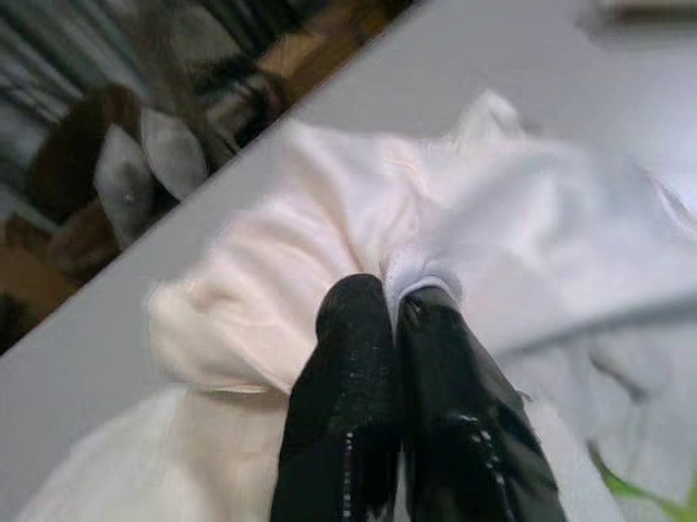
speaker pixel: Not visible.
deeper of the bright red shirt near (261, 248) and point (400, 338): No bright red shirt in view.
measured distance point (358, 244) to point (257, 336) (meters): 0.039
